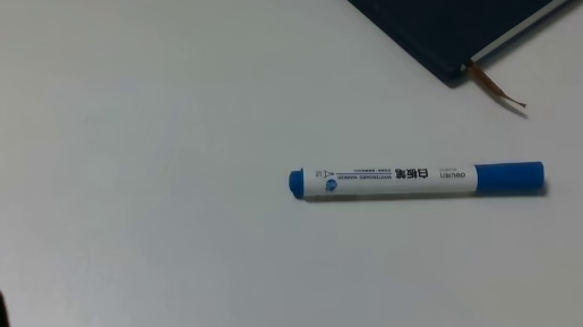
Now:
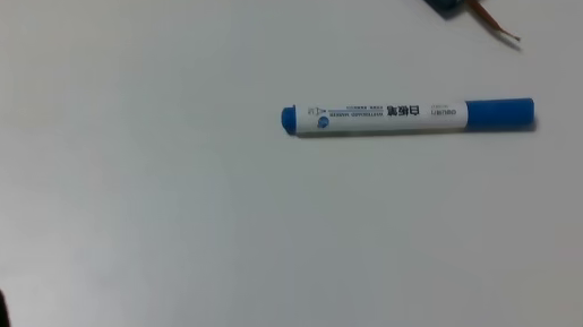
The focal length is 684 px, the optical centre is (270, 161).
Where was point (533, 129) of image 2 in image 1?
[545, 194]
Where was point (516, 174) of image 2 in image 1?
[530, 239]
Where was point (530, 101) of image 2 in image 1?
[539, 164]
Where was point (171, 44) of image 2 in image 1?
[178, 111]
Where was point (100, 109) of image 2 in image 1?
[105, 174]
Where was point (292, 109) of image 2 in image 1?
[300, 172]
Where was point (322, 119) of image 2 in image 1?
[330, 182]
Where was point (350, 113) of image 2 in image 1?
[358, 176]
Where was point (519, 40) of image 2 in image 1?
[524, 106]
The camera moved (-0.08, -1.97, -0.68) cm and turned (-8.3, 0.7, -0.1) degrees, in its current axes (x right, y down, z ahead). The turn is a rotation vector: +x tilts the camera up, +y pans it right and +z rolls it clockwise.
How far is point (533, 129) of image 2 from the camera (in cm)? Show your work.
Same point in image 1: (545, 194)
Lens distortion: small
Corrected for the turn = (545, 194) rotated by (8.3, -0.7, 0.1) degrees = (536, 95)
Shift in y = 95 - 129 = -34 px
Pixels from centre = 95 - 161 = -66 px
Depth = (focal length * move down - pixels from centre * move ahead) / shift = (684 * (-1.97) - (-66) * (-0.68)) / (-34) = (-1347.48 - 44.88) / (-34) = -1392.36 / (-34) = 41.0 cm
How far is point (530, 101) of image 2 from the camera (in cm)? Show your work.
Same point in image 1: (539, 164)
Lens distortion: small
Corrected for the turn = (539, 164) rotated by (8.3, -0.7, 0.1) degrees = (532, 65)
Shift in y = 65 - 101 = -36 px
Pixels from centre = 65 - 161 = -96 px
Depth = (focal length * move down - pixels from centre * move ahead) / shift = (684 * (-1.97) - (-96) * (-0.68)) / (-36) = (-1347.48 - 65.28) / (-36) = -1412.76 / (-36) = 39.2 cm
